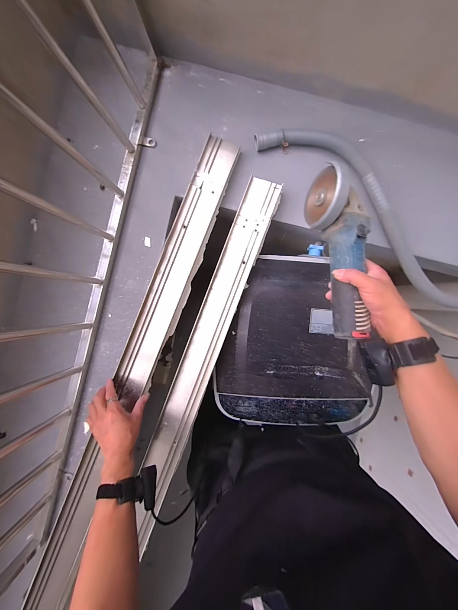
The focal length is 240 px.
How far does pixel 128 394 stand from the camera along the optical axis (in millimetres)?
572

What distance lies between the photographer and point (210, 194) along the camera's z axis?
1.871ft

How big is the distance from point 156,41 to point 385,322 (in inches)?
29.74

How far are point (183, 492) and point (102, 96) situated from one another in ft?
3.324

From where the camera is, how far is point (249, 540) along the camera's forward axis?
271 millimetres

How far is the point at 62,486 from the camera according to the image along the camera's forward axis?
1.946 ft

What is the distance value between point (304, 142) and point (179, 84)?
0.325m

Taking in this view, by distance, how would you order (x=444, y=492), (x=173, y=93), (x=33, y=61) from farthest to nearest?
(x=173, y=93) > (x=33, y=61) > (x=444, y=492)

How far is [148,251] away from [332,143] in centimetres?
49.7

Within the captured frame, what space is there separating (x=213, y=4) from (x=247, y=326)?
0.631 meters

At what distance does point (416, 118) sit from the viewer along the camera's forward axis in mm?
584

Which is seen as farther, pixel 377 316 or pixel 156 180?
pixel 156 180

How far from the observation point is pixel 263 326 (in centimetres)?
58.6

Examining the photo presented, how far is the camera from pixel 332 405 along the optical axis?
65.2 centimetres

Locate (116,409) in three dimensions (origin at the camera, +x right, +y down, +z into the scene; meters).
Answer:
(-0.232, 0.217, 0.504)

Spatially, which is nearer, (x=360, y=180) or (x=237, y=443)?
(x=237, y=443)

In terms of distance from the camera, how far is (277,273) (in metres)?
0.594

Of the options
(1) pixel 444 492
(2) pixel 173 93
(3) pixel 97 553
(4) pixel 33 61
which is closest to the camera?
(1) pixel 444 492

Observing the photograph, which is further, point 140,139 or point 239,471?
point 140,139

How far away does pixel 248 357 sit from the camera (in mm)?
597

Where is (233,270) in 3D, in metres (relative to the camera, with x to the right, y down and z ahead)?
(0.012, -0.080, 0.567)

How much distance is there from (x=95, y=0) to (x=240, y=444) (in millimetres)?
915

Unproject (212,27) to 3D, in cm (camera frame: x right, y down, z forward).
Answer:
(-3.3, -57.1, 50.3)
